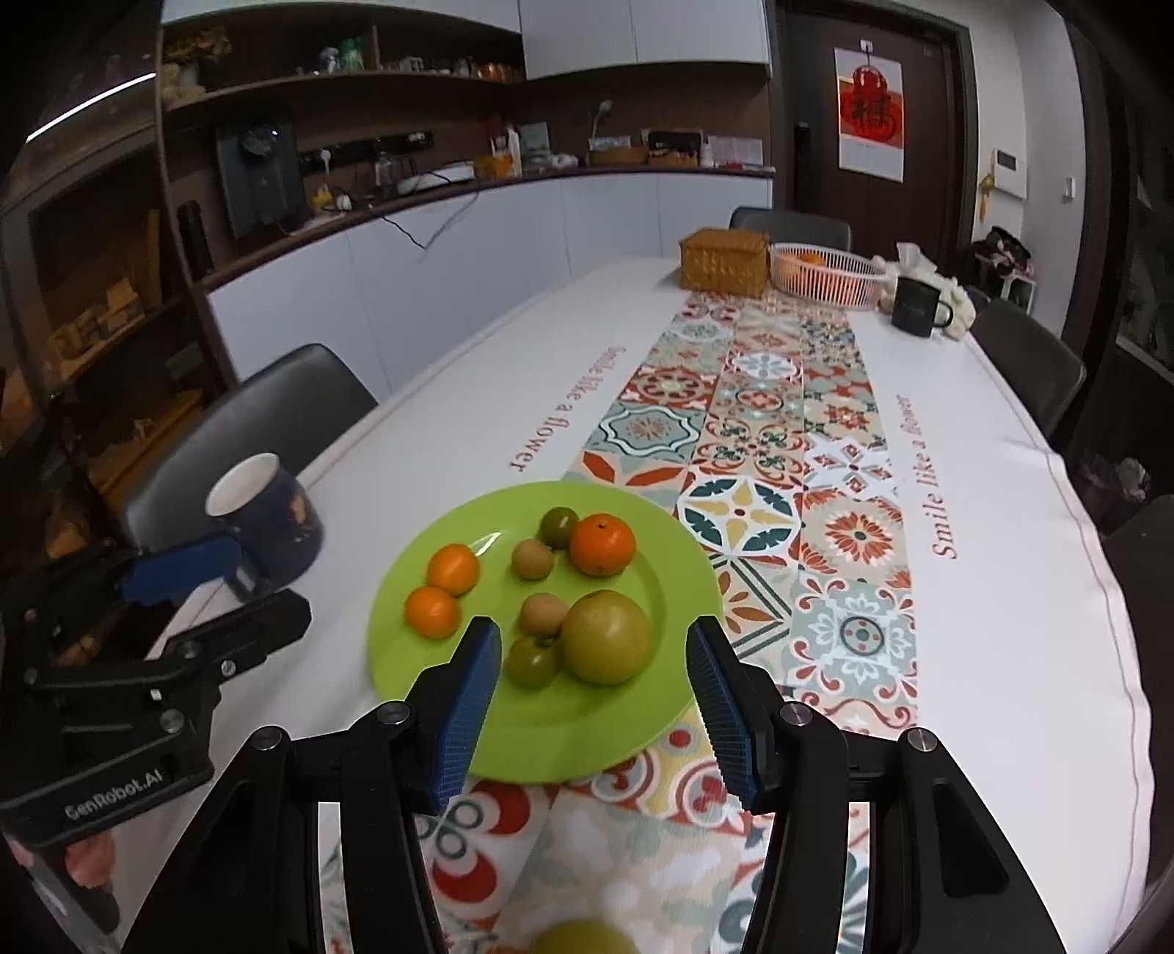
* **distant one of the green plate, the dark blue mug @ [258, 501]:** The dark blue mug
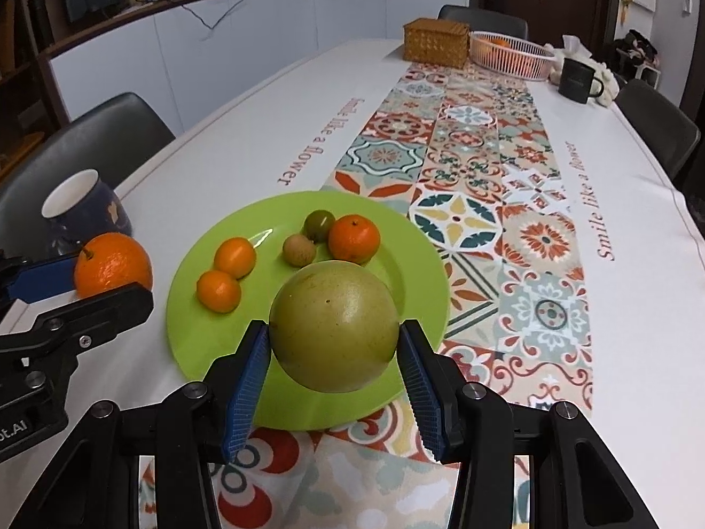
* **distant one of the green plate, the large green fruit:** The green plate
